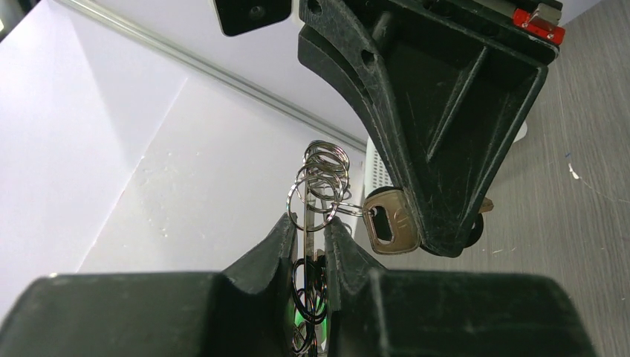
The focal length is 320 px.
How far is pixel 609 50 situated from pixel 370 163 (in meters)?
0.441

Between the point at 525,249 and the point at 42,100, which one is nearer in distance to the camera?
the point at 525,249

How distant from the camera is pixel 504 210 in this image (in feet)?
1.634

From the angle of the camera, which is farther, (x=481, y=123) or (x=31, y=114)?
(x=31, y=114)

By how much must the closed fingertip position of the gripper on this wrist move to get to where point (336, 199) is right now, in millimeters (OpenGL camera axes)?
(11, 10, 13)

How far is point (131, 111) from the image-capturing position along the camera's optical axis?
0.766 meters

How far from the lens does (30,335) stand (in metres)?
0.030

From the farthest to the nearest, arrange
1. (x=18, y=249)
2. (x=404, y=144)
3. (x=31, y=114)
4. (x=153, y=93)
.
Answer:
1. (x=153, y=93)
2. (x=31, y=114)
3. (x=18, y=249)
4. (x=404, y=144)

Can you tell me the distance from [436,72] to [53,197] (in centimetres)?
79.3

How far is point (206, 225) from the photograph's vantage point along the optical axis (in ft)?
2.508

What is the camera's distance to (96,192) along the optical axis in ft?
2.256

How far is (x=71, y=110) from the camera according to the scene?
712 millimetres

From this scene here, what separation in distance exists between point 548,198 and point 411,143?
43.3 cm

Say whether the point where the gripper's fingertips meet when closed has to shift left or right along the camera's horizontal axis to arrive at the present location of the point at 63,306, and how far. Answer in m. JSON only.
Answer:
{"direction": "left", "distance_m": 0.023}

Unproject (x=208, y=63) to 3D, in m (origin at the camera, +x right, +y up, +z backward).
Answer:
(-0.289, 0.318, -0.869)

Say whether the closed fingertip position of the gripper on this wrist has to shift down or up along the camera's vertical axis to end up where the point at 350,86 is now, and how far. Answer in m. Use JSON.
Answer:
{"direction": "up", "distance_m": 0.061}

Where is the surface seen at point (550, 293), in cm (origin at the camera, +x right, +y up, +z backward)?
(2.4, -1.2, -3.3)

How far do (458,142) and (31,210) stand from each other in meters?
0.807

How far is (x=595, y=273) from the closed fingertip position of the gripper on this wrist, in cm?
39.6

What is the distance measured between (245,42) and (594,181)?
73.5cm

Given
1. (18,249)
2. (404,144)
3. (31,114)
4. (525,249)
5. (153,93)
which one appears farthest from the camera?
(153,93)

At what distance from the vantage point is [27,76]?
0.694m

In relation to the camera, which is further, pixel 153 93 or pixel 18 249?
pixel 153 93

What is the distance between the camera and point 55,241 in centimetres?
63.6

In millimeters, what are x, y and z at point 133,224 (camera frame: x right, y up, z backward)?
(-398, -97, -700)

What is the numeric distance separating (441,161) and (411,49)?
48 millimetres

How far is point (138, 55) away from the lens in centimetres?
81.1
